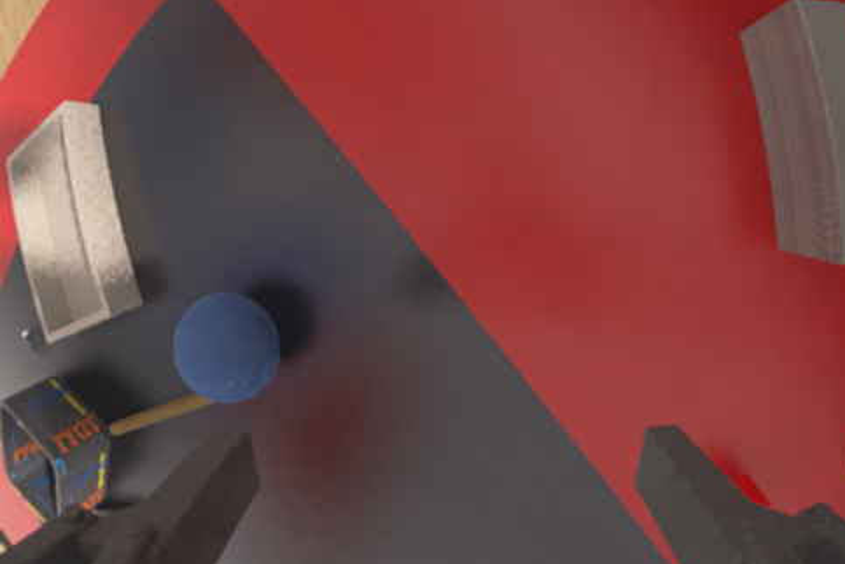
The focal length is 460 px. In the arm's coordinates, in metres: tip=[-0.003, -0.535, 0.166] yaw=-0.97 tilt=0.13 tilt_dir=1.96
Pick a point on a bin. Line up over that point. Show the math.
Bin: at (62, 442)
Going straight down, the gripper lands at: (476, 338)
Gap right in the picture ≈ -0.253 m
Gap up in the picture ≈ -0.072 m
Picture right, in the arm's axes = (cos(yaw), sin(yaw)) = (cos(-0.97), sin(-0.97)) = (0.565, -0.825)
Picture up, in the arm's axes = (-sin(yaw), cos(yaw)) = (0.825, 0.565)
Move = gap right × picture right + gap up × picture up = -0.253 × (0.565, -0.825) + (-0.072) × (0.825, 0.565) = (-0.202, 0.168) m
Goal = tip + move = (-0.003, -0.535) + (-0.202, 0.168) = (-0.205, -0.367) m
Length of the move = √((-0.202)² + 0.168²) = 0.263 m
Lined up already (within 0.02 m)? 0.263 ≥ 0.02, so no
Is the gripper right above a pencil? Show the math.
Pencil: at (156, 414)
Going straight down, the gripper lands at: (476, 338)
Gap right in the picture ≈ -0.183 m
Gap up in the picture ≈ -0.054 m
Picture right, in the arm's axes = (cos(yaw), sin(yaw)) = (cos(-0.97), sin(-0.97)) = (0.565, -0.825)
Picture up, in the arm's axes = (-sin(yaw), cos(yaw)) = (0.825, 0.565)
Move = gap right × picture right + gap up × picture up = -0.183 × (0.565, -0.825) + (-0.054) × (0.825, 0.565) = (-0.148, 0.120) m
Goal = tip + move = (-0.003, -0.535) + (-0.148, 0.120) = (-0.151, -0.415) m
Length of the move = √((-0.148)² + 0.120²) = 0.191 m
Lined up (within 0.02 m)? 0.191 ≥ 0.02, so no
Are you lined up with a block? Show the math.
Block: at (823, 132)
Going straight down, the gripper lands at: (476, 338)
Gap right in the picture ≈ 0.129 m
Gap up in the picture ≈ 0.092 m
Picture right, in the arm's axes = (cos(yaw), sin(yaw)) = (cos(-0.97), sin(-0.97)) = (0.565, -0.825)
Picture up, in the arm's axes = (-sin(yaw), cos(yaw)) = (0.825, 0.565)
Move = gap right × picture right + gap up × picture up = 0.129 × (0.565, -0.825) + 0.092 × (0.825, 0.565) = (0.149, -0.054) m
Goal = tip + move = (-0.003, -0.535) + (0.149, -0.054) = (0.146, -0.589) m
Length of the move = √(0.149² + (-0.054)²) = 0.158 m
Lined up (within 0.02 m)? 0.158 ≥ 0.02, so no
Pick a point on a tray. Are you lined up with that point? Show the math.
Tray: at (60, 226)
Going straight down, the gripper lands at: (476, 338)
Gap right in the picture ≈ -0.258 m
Gap up in the picture ≈ 0.059 m
Picture right, in the arm's axes = (cos(yaw), sin(yaw)) = (cos(-0.97), sin(-0.97)) = (0.565, -0.825)
Picture up, in the arm's axes = (-sin(yaw), cos(yaw)) = (0.825, 0.565)
Move = gap right × picture right + gap up × picture up = -0.258 × (0.565, -0.825) + 0.059 × (0.825, 0.565) = (-0.097, 0.246) m
Goal = tip + move = (-0.003, -0.535) + (-0.097, 0.246) = (-0.100, -0.289) m
Length of the move = √((-0.097)² + 0.246²) = 0.264 m
Lined up (within 0.02 m)? 0.264 ≥ 0.02, so no
